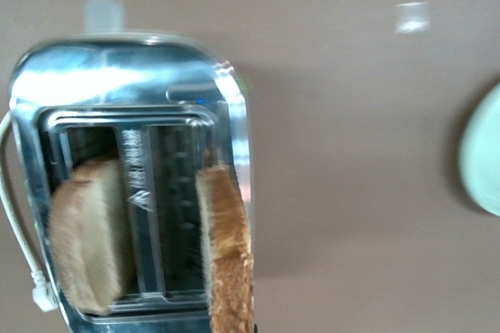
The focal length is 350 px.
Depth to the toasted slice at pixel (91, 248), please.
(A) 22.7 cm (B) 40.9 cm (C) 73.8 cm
(A) 22.7 cm
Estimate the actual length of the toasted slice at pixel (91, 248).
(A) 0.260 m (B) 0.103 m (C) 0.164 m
(B) 0.103 m
